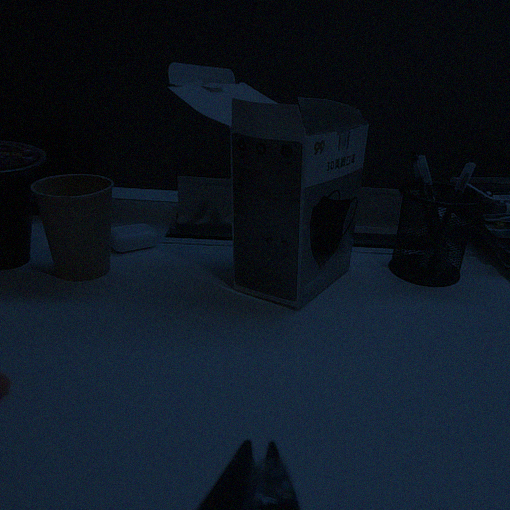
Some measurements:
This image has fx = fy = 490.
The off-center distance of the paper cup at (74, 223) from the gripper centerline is twenty-two centimetres left.
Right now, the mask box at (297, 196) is thirty-six centimetres from the gripper tips.
